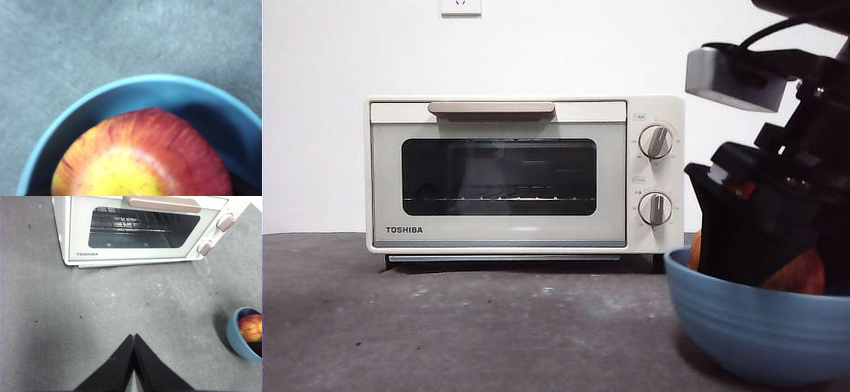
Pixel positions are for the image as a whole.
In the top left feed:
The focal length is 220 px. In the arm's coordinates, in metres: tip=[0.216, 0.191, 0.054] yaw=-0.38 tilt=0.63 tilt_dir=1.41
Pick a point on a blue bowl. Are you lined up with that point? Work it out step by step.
Blue bowl: pixel (107, 93)
Spot straight below the gripper: (147, 169)
Offset right in the picture ≈ -0.017 m
Offset up in the picture ≈ 0.038 m
Picture right, in the arm's axes = (cos(yaw), sin(yaw)) = (cos(-0.38), sin(-0.38)) = (0.929, -0.371)
Picture up, in the arm's axes = (-sin(yaw), cos(yaw)) = (0.371, 0.929)
Move = offset right × picture right + offset up × picture up = -0.017 × (0.929, -0.371) + 0.038 × (0.371, 0.929) = (-0.002, 0.042) m
New position = tip + move = (0.216, 0.191) + (-0.002, 0.042) = (0.214, 0.233) m
Distance to move = √((-0.002)² + 0.042²) = 0.042 m
Lined up (within 0.02 m)? 0.042 ≥ 0.02, so no
